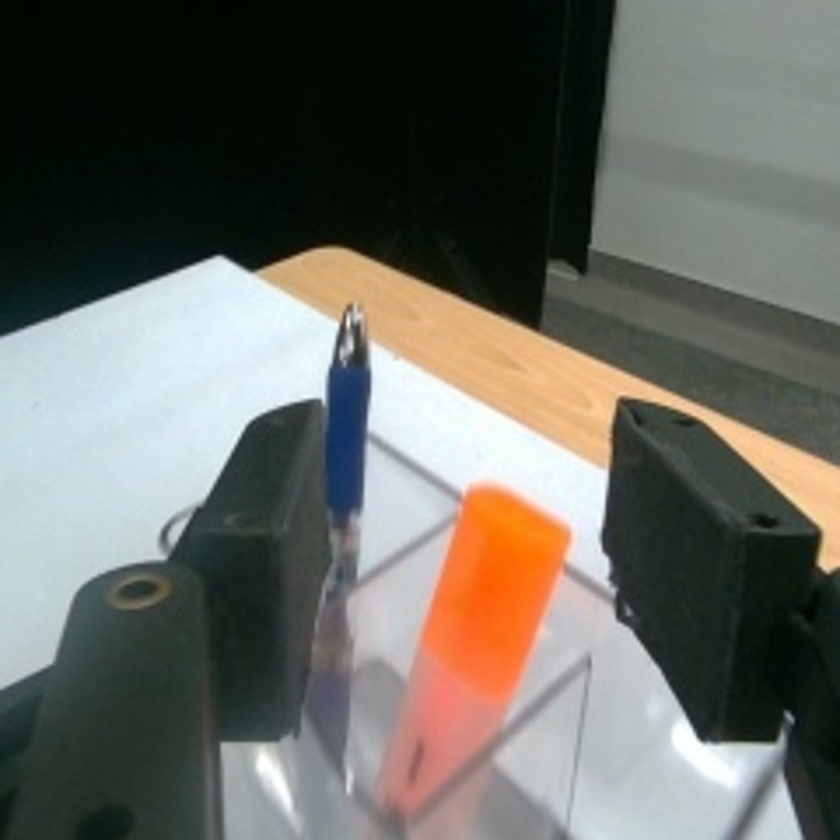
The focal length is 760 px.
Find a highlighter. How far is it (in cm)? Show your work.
Pixel: (509, 547)
Opposite edges: (421, 644), (518, 675)
Span in pixels = sqrt((518 - 421)^2 + (675 - 644)^2) = 102 px
Actual span: about 2.2 cm
Depth = focal length * actual span / span in pixels = 760 * 2.2 / 102 = 16.4 cm
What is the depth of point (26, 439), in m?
0.386
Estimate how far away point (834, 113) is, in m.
1.355
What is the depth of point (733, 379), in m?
1.529
